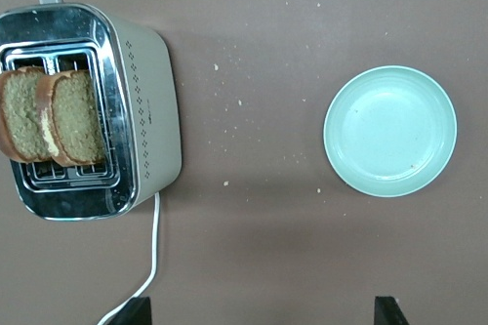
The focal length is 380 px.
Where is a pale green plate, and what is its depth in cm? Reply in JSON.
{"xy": [391, 130], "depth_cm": 58.1}
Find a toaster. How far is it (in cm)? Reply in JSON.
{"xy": [147, 108], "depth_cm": 47.6}
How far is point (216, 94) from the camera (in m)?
0.591
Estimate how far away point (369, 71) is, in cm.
55.1
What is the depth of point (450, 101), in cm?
57.3
